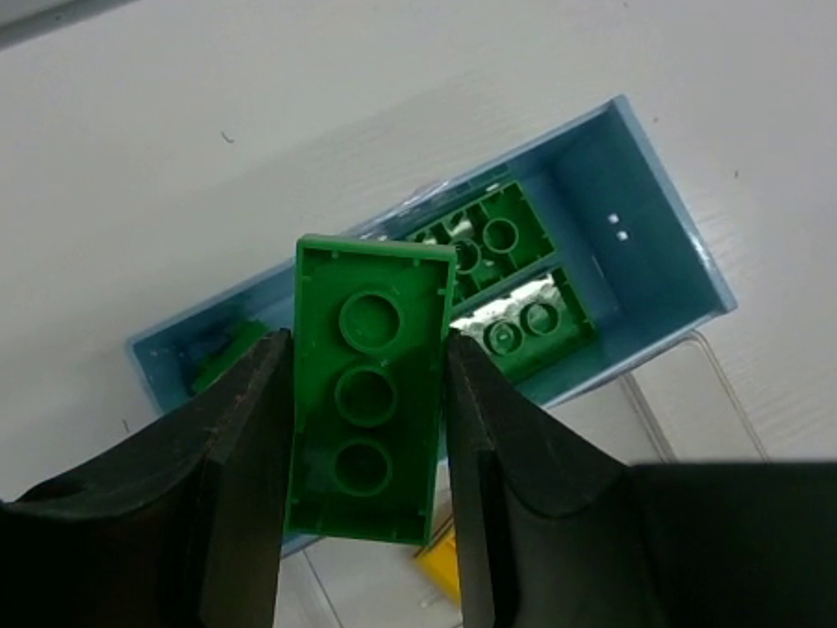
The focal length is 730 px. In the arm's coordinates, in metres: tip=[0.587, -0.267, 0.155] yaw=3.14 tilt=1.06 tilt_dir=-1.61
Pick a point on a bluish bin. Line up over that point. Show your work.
Bluish bin: at (632, 252)
Spot straight below the gripper: (370, 348)
Error right in the image ≈ 0.096 m
Error up in the image ≈ 0.039 m
Image right, in the arm's axes = (cos(yaw), sin(yaw)) = (cos(3.14), sin(3.14)) = (-1.000, 0.002)
Image up, in the arm's axes = (-sin(yaw), cos(yaw)) = (-0.002, -1.000)
Move = error right × image right + error up × image up = 0.096 × (-1.000, 0.002) + 0.039 × (-0.002, -1.000) = (-0.096, -0.039) m
Goal = tip + move = (0.587, -0.267) + (-0.096, -0.039) = (0.491, -0.306) m
Distance to move = √((-0.096)² + (-0.039)²) = 0.104 m
Already lined up (within 0.02 m)? 0.104 ≥ 0.02, so no
